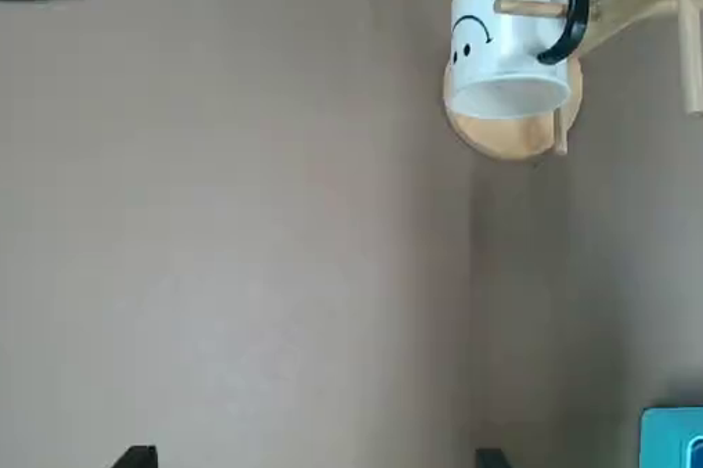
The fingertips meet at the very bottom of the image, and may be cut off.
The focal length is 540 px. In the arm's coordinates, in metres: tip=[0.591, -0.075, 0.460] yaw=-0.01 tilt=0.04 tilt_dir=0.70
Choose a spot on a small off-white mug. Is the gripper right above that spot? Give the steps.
Small off-white mug: at (505, 39)
Going straight down, the gripper lands at: (334, 287)
Gap right in the picture ≈ 0.123 m
Gap up in the picture ≈ 0.198 m
Picture right, in the arm's axes = (cos(yaw), sin(yaw)) = (cos(-0.01), sin(-0.01)) = (1.000, -0.010)
Picture up, in the arm's axes = (-sin(yaw), cos(yaw)) = (0.010, 1.000)
Move = gap right × picture right + gap up × picture up = 0.123 × (1.000, -0.010) + 0.198 × (0.010, 1.000) = (0.125, 0.197) m
New position = tip + move = (0.591, -0.075) + (0.125, 0.197) = (0.716, 0.122) m
Length of the move = √(0.125² + 0.197²) = 0.233 m
Lined up (within 0.02 m)? 0.233 ≥ 0.02, so no
